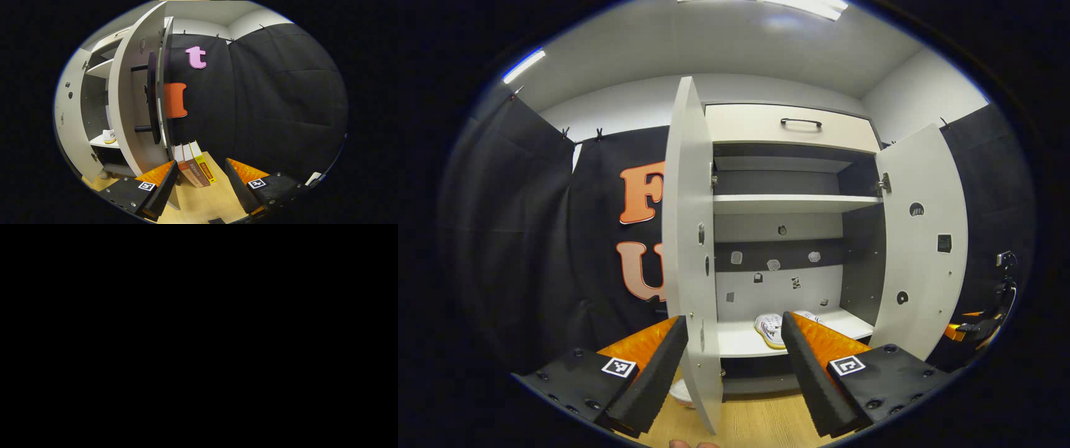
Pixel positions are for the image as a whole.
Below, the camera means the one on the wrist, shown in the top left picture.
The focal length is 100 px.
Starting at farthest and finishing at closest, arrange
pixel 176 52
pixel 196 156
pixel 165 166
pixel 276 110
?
pixel 176 52
pixel 276 110
pixel 196 156
pixel 165 166

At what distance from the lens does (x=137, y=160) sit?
120 mm

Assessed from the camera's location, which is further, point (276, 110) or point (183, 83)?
point (183, 83)

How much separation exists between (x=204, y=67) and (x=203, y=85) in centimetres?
21.5

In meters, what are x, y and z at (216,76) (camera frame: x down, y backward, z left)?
(-0.407, -0.868, -0.165)

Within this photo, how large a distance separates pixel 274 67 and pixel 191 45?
0.823 meters

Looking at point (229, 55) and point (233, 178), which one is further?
point (229, 55)

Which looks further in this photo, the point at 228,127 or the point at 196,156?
the point at 228,127

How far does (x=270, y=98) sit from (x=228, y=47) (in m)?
0.827

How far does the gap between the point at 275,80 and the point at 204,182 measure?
0.920m

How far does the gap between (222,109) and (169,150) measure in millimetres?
672

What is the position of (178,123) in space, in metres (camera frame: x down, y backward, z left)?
(0.086, -0.828, 0.178)

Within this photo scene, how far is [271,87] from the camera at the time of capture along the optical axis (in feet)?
1.990

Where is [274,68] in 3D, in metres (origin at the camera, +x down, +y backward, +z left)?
(-0.418, -0.532, -0.601)

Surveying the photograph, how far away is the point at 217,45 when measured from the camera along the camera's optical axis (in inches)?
33.32

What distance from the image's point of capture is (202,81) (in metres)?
0.844

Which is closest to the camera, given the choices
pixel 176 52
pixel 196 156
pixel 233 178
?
pixel 233 178

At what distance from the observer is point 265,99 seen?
676mm

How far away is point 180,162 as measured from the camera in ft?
1.192

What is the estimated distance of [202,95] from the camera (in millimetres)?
854

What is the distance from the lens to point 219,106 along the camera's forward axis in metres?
0.892

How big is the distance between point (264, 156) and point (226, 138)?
0.438 m

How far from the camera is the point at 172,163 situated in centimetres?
13.7
